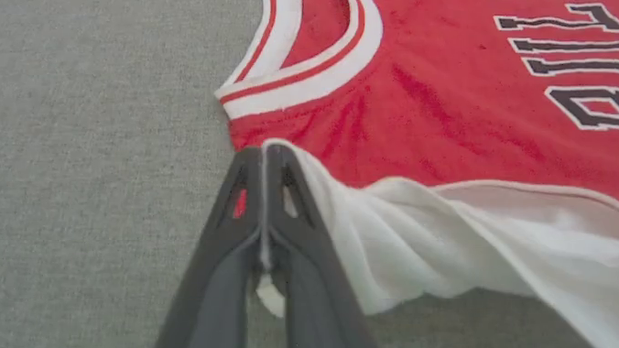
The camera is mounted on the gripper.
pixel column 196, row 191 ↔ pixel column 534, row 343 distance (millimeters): 134
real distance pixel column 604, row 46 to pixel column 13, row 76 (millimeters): 323
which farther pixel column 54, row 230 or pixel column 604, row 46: pixel column 604, row 46
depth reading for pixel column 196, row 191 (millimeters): 191
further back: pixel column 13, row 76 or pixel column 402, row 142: pixel column 13, row 76
